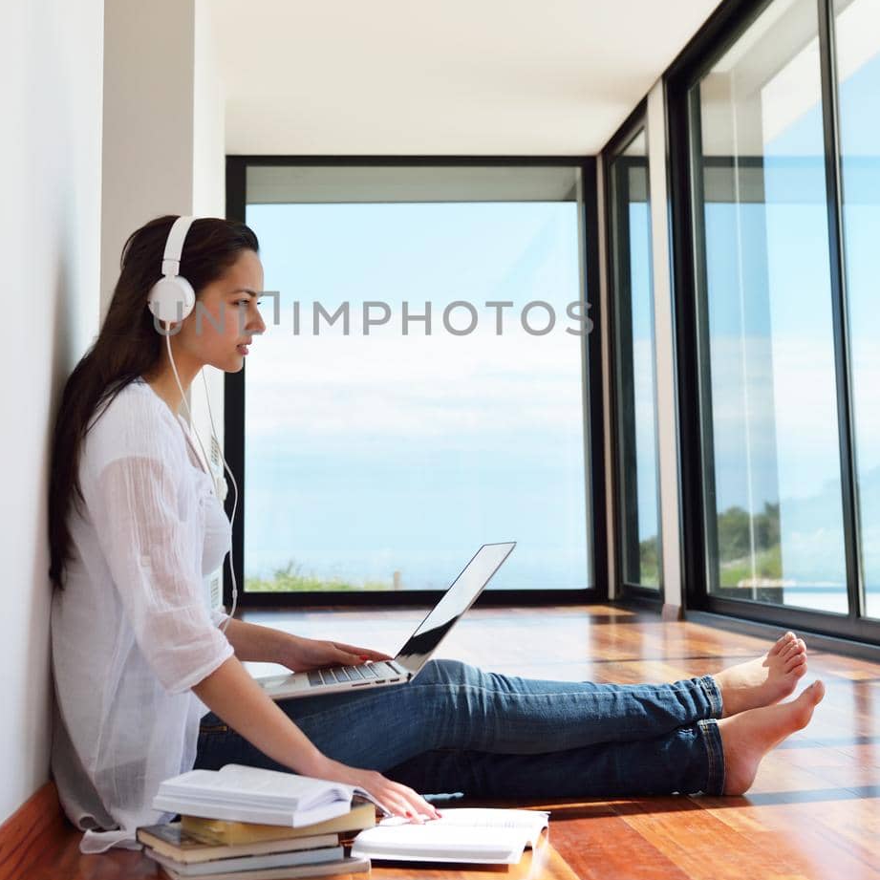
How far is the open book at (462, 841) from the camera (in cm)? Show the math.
Edge pixels: (356, 838), (540, 837)
Actual size ≈ 22.4 cm
Apparent size = √((540 − 356)² + (838 − 837)²) = 184 px
Focal length ≈ 1380 px
Distance = focal length × actual size ÷ apparent size = 1380 × 22.4 ÷ 184 = 168.0 cm
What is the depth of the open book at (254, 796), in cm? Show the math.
Edge pixels: (158, 787), (351, 803)
Actual size ≈ 21.9 cm
Apparent size = √((351 − 158)² + (803 − 787)²) = 194 px
Distance = focal length × actual size ÷ apparent size = 1380 × 21.9 ÷ 194 = 155.8 cm
